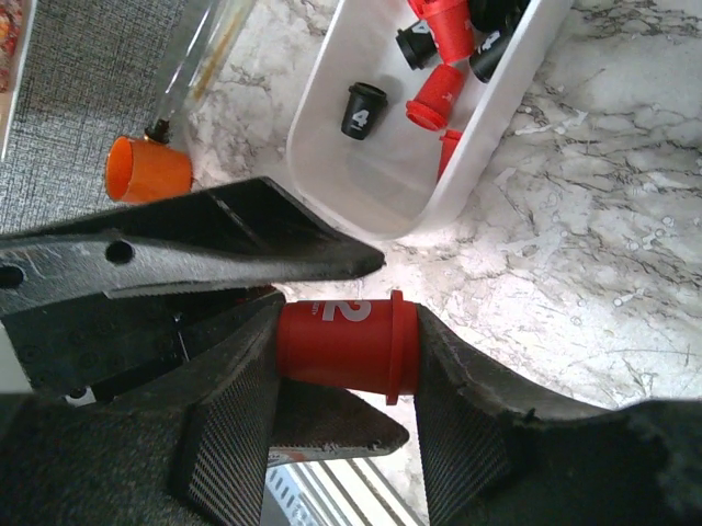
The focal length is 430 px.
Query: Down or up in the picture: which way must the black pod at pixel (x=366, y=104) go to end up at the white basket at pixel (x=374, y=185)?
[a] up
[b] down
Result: [b] down
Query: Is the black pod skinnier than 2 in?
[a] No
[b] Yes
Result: [b] Yes
